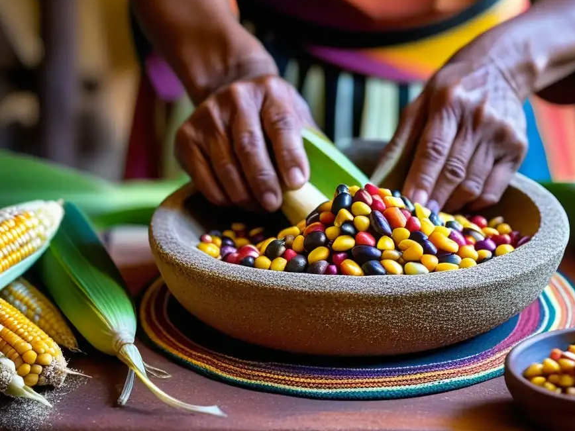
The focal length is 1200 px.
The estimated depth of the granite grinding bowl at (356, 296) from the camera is 791 millimeters.
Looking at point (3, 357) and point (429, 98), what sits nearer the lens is point (3, 357).
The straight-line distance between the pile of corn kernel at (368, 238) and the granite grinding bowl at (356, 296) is 92 millimeters.
